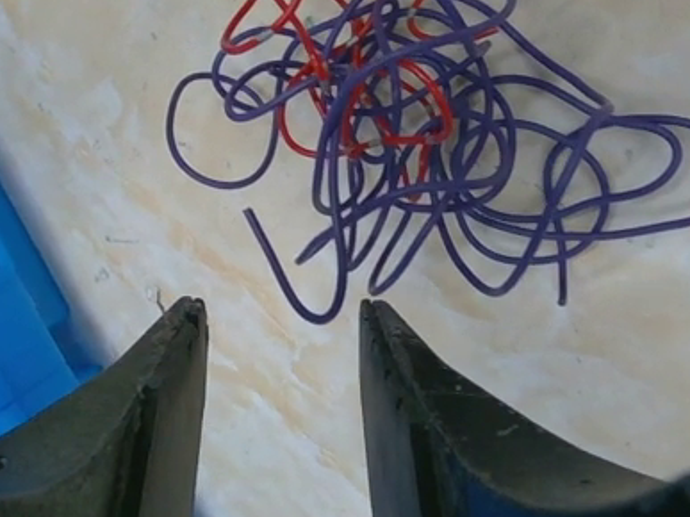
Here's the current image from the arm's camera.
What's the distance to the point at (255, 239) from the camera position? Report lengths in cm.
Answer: 24.1
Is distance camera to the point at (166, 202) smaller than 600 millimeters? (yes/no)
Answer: Yes
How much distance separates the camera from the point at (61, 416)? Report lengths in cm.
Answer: 9.0
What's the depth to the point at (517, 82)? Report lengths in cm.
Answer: 17.3
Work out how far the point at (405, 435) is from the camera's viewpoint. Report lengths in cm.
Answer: 8.8
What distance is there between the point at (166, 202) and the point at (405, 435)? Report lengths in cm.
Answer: 18.4
